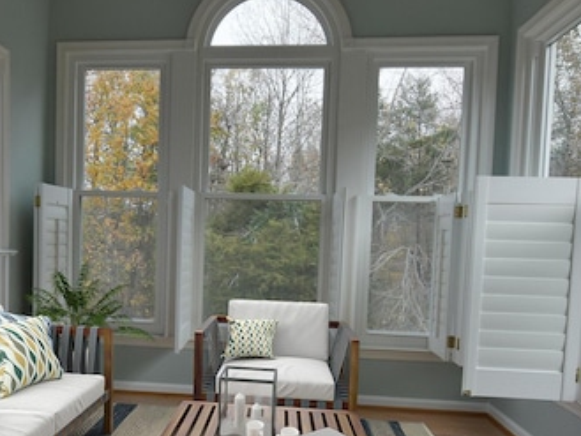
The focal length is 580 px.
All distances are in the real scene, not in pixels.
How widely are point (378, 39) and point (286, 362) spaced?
93.1 inches

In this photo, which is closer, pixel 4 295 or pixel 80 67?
pixel 4 295

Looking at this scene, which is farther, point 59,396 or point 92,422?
point 92,422

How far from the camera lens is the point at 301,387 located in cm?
319

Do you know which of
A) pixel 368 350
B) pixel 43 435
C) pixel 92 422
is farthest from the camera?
pixel 368 350

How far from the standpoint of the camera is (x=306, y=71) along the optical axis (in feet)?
14.6

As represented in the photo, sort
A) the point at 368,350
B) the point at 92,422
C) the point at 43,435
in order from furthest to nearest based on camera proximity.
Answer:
the point at 368,350, the point at 92,422, the point at 43,435

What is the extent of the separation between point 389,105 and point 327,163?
59cm

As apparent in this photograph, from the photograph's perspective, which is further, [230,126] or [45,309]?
[230,126]

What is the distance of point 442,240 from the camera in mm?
3898

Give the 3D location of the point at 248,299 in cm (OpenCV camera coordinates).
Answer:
(-33, 62, 435)

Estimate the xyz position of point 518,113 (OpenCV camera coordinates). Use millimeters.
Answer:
(1489, -671, 4232)

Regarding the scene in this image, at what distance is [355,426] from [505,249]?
1.09m

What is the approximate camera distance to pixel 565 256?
288 cm

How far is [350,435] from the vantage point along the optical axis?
2443 mm

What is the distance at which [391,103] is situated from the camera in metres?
4.42

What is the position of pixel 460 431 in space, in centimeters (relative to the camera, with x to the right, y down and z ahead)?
(109, 140, 384)

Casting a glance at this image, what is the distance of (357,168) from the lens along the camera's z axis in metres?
4.34

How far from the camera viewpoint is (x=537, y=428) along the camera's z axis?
3.52 meters

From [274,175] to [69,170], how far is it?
157cm

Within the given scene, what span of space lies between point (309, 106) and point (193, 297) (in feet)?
5.41

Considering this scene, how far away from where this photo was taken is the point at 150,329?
4.29 meters

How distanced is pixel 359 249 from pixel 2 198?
8.19ft
